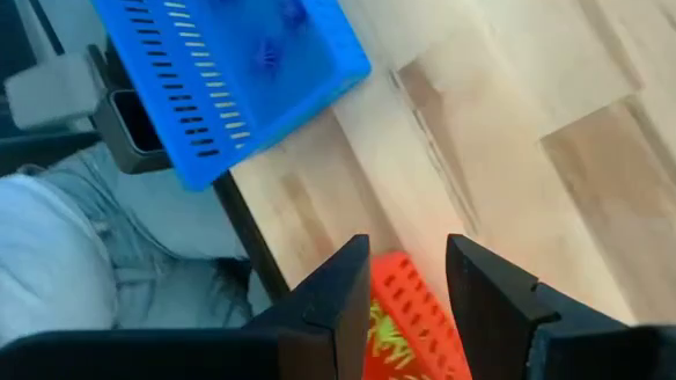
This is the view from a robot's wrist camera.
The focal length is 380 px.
The blue basket located at (237, 45) appears at a camera distance of 23.3 centimetres.
The side offset from the fingertips to the blue basket located at (237, 45) works out to 9.8 centimetres to the left.
Measured from the camera, the red basket located at (418, 331) is 16.8 centimetres away.
The in-plane displacement between the gripper axis and the red basket located at (418, 331) amounts to 0.8 centimetres to the right and 6.5 centimetres down.
In image space, the end effector points at the blue basket located at (237, 45) after moving up.
